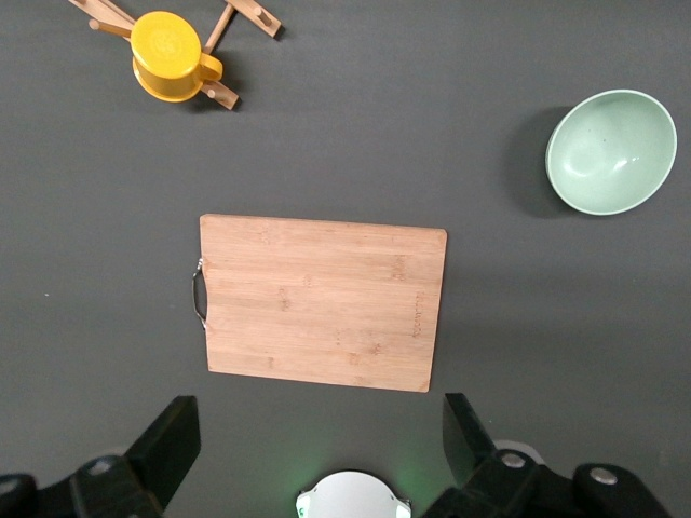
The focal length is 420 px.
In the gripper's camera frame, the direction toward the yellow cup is up.
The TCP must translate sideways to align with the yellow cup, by 174 millimeters left.
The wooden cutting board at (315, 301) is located 419 millimeters from the end effector's fingertips.
